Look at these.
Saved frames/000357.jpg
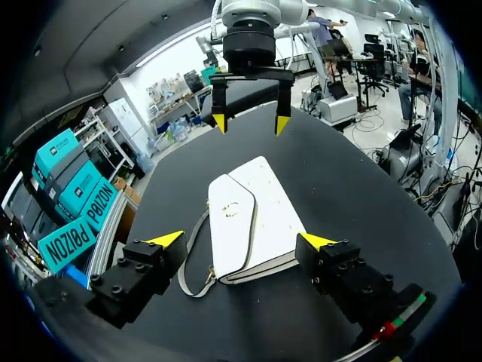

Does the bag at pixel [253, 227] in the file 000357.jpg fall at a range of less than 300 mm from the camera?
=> Yes
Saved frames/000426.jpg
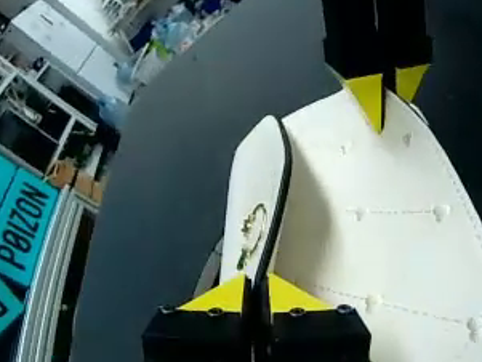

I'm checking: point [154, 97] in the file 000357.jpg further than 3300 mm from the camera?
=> Yes
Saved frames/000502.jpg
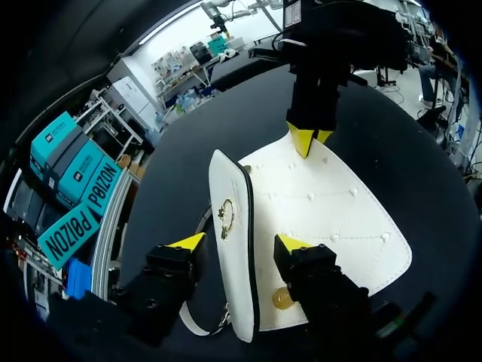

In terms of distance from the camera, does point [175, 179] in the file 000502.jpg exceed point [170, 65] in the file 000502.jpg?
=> No
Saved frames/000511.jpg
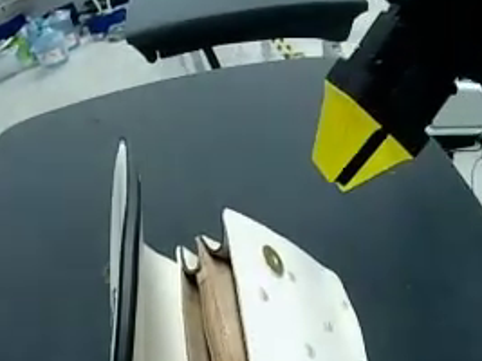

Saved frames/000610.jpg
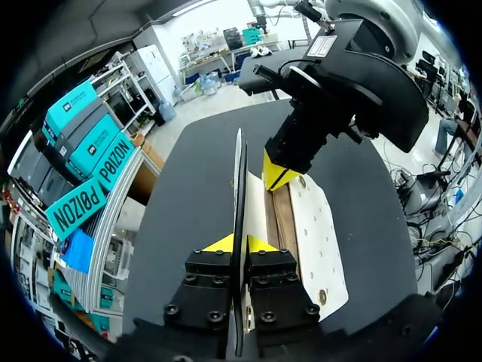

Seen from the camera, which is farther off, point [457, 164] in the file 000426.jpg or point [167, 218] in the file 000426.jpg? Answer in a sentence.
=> Between point [457, 164] in the file 000426.jpg and point [167, 218] in the file 000426.jpg, the object deeper in the scene is point [167, 218] in the file 000426.jpg.
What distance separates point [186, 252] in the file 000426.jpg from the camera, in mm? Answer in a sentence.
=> Judging by eye, point [186, 252] in the file 000426.jpg is 307 mm from the camera.
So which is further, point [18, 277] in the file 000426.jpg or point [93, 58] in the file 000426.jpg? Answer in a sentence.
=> Between point [18, 277] in the file 000426.jpg and point [93, 58] in the file 000426.jpg, the more distant from the lens is point [93, 58] in the file 000426.jpg.
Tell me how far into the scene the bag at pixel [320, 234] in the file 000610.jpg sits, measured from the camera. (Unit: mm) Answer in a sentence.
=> The bag at pixel [320, 234] in the file 000610.jpg appears at a camera distance of 157 mm.
